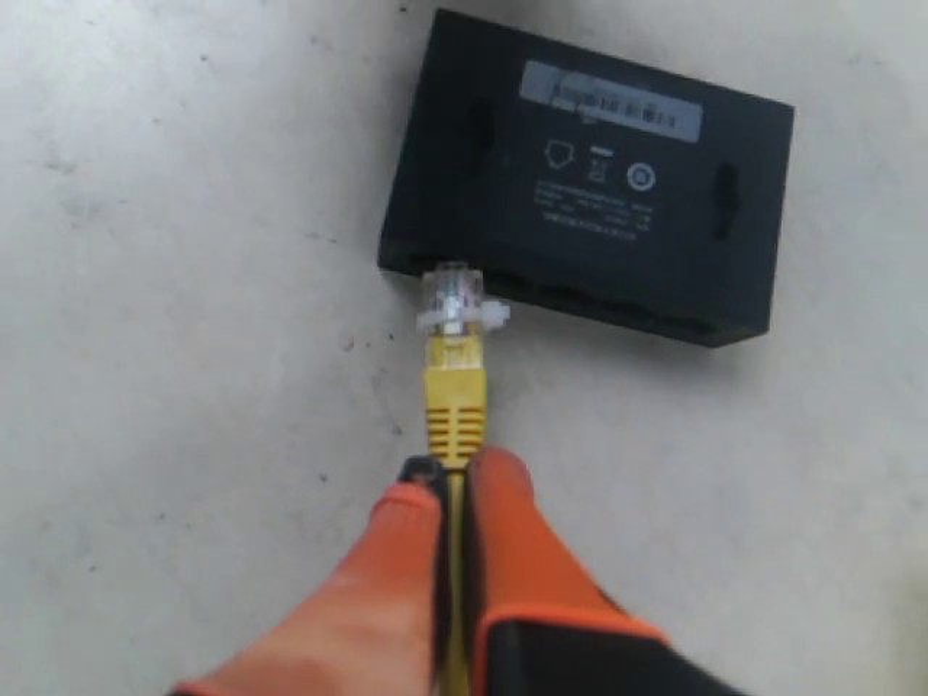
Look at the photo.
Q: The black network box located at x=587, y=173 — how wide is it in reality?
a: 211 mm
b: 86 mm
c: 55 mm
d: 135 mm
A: c
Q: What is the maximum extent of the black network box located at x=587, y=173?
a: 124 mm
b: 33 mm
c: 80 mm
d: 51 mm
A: c
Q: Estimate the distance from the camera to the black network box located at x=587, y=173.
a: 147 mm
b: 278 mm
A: a
